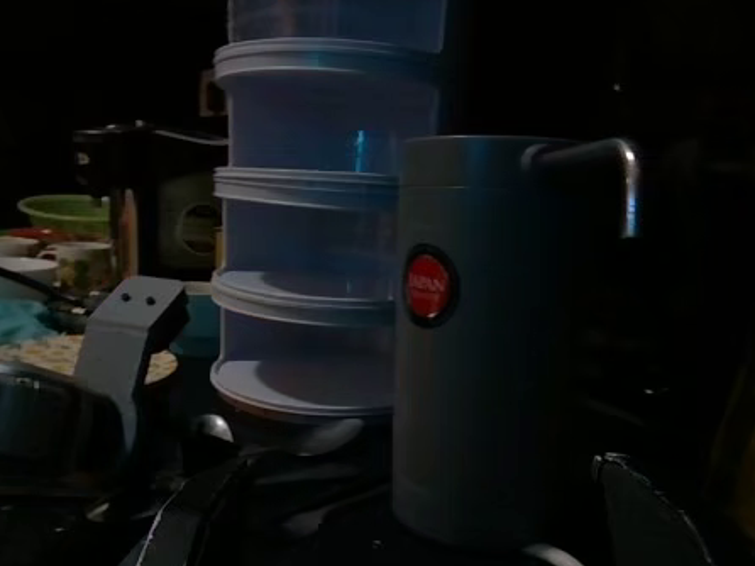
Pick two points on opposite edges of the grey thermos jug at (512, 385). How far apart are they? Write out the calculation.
Real size ≈ 23.2 cm
Edge pixels: (507, 547), (520, 137)
Apparent size = √((520 − 507)² + (547 − 137)²) = 410 px
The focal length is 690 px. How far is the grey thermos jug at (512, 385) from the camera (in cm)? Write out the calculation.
Distance = focal length × real size ÷ apparent size = 690 × 23.2 ÷ 410 = 39.0 cm
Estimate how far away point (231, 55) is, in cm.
53.3
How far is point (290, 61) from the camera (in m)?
0.502
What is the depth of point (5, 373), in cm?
33.0
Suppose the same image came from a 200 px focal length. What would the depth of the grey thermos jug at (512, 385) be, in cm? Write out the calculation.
Distance = focal length × real size ÷ apparent size = 200 × 23.2 ÷ 410 = 11.3 cm
